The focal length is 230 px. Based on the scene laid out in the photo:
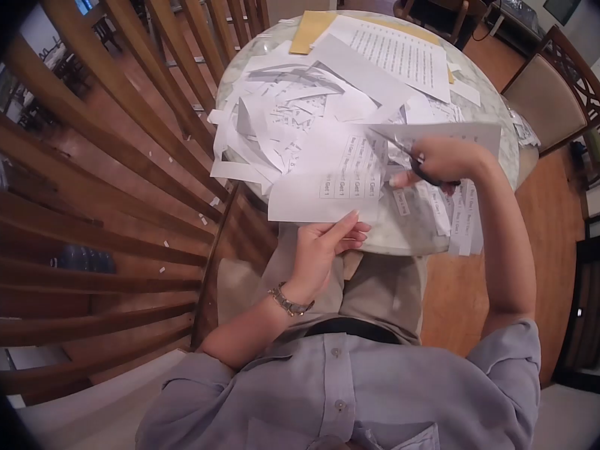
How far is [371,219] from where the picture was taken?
254 mm

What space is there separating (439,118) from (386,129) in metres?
0.16

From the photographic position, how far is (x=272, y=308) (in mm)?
255

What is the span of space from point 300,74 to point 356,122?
152 millimetres

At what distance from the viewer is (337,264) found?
1.487ft

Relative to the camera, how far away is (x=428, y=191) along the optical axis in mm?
313

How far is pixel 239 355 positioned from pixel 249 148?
0.30m

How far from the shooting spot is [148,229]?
3.744 feet

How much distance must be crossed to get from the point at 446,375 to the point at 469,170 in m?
0.21

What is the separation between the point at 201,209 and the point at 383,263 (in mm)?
707

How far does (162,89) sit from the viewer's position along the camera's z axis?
17.17 inches

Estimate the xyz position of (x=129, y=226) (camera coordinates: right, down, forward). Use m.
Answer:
(-1.093, 0.015, 1.175)

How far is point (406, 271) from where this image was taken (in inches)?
15.18

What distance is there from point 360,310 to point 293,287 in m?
0.22

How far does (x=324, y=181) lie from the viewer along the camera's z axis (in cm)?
25.7

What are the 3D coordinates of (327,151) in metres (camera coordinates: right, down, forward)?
(0.039, -0.110, 0.329)

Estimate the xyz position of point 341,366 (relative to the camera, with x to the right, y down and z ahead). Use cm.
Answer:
(4.6, 16.6, 22.9)

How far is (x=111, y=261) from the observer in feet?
3.62
